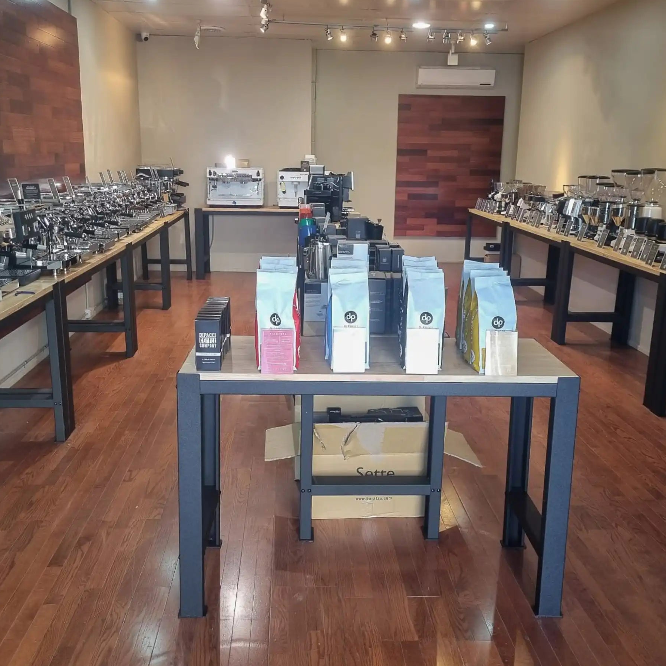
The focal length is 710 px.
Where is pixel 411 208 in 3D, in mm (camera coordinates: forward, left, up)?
(9239, -1020, 1616)

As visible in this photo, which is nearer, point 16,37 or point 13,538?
point 13,538

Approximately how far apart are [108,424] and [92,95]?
371cm

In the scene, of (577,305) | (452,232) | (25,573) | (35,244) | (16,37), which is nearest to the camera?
(25,573)

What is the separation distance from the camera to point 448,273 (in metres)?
8.66

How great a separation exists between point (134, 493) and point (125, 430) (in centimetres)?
73

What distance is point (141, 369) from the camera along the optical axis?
15.5 ft

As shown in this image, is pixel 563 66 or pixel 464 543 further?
pixel 563 66

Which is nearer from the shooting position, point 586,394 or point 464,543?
point 464,543

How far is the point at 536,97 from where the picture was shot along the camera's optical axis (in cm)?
803

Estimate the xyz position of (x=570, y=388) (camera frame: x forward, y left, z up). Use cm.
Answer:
(211, -71, -16)

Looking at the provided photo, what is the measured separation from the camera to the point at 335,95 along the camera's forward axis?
28.9 ft

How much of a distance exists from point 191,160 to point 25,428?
5.48 meters

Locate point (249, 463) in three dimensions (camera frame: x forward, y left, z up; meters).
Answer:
(3.36, 0.39, -0.61)

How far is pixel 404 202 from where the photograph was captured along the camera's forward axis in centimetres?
922

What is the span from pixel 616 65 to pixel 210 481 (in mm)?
5215

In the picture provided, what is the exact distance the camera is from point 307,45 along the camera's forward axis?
8.23 m

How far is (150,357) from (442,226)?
5327 mm

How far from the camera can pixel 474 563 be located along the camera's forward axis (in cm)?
254

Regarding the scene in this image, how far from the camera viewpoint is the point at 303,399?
7.90ft

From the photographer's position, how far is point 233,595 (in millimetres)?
2326

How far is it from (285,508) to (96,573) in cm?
78

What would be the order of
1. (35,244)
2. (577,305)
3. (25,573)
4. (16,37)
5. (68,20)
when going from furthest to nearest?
(577,305)
(68,20)
(16,37)
(35,244)
(25,573)
